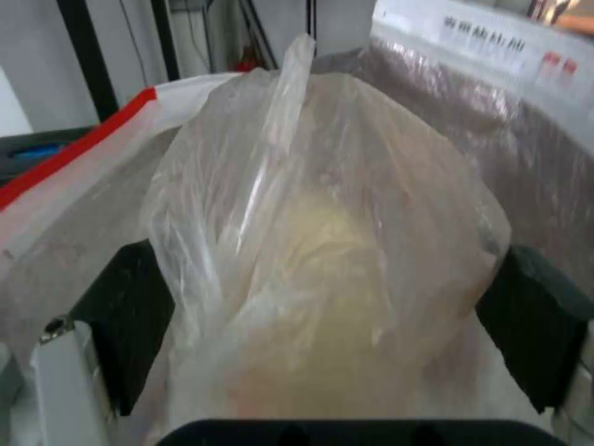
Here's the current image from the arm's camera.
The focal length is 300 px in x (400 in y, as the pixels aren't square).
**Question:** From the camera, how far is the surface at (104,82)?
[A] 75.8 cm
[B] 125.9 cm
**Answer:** [A] 75.8 cm

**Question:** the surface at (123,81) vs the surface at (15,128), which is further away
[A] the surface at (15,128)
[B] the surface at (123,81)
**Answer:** [B] the surface at (123,81)

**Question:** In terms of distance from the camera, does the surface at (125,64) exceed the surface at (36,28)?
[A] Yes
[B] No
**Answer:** [A] Yes

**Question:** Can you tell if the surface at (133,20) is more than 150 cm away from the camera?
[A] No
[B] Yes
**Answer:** [A] No

